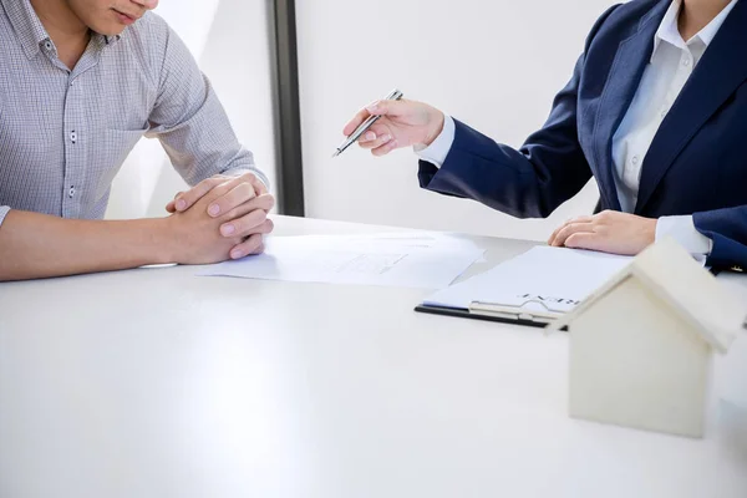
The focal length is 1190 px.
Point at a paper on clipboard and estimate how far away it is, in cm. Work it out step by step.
Position in the image: (533, 281)
Edge pixels: (423, 304), (630, 262)
Size in pixels = sqrt((630 - 423)**2 + (304 - 262)**2) = 211 px
Real size ~ 27.5 cm
Distance from the camera = focal length * real size / size in pixels = 1190 * 27.5 / 211 = 155.1 cm
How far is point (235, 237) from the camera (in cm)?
181.8
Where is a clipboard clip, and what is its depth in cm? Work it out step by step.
Position in the image: (516, 311)
Edge pixels: (469, 308), (560, 315)
Size in pixels = sqrt((560 - 469)**2 + (315 - 308)**2) = 91 px
Real size ~ 11.1 cm
Distance from the camera = focal length * real size / size in pixels = 1190 * 11.1 / 91 = 145.2 cm
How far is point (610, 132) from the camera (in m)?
1.975
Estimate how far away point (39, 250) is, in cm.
170.0
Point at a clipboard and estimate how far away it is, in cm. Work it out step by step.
Position in the image: (499, 313)
Edge pixels: (415, 309), (562, 315)
Size in pixels = sqrt((562 - 415)**2 + (315 - 309)**2) = 147 px
Real size ~ 17.9 cm
Distance from the camera = focal length * real size / size in pixels = 1190 * 17.9 / 147 = 144.9 cm
